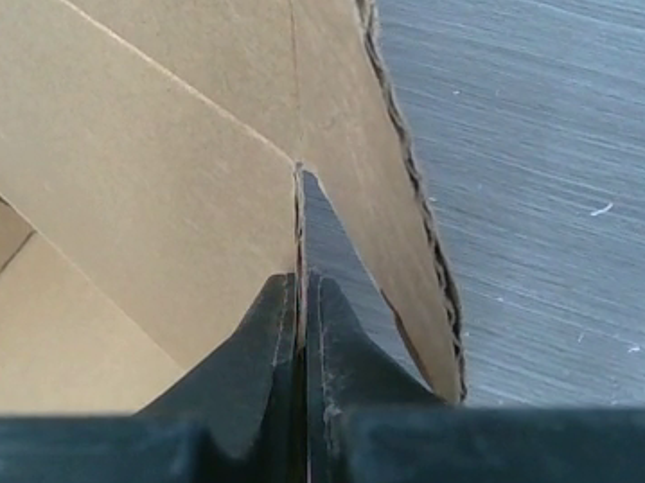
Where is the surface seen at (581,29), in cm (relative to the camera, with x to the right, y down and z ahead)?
(14.7, -12.0, 39.6)

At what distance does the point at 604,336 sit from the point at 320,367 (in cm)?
30.2

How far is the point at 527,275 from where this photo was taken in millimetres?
373

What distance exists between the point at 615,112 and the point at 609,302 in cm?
10.4

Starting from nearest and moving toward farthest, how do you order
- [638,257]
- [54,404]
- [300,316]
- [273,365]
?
[273,365] < [300,316] < [638,257] < [54,404]

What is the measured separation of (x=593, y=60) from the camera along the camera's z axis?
1.282ft

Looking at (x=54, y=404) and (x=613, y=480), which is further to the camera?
(x=54, y=404)

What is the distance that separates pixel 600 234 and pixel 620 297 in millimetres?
34

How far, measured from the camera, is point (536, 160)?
1.261 ft

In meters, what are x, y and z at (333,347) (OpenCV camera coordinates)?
(0.002, 0.015, 0.102)

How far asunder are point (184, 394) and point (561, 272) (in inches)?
12.50

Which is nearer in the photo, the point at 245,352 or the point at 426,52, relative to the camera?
the point at 245,352

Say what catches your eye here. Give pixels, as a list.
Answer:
- cardboard panel (67,33)

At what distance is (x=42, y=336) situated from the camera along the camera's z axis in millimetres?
409

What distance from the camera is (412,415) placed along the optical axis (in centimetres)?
3.5

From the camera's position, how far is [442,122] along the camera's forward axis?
0.40 metres

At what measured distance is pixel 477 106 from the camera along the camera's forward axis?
396 millimetres

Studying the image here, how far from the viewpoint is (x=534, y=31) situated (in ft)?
1.31
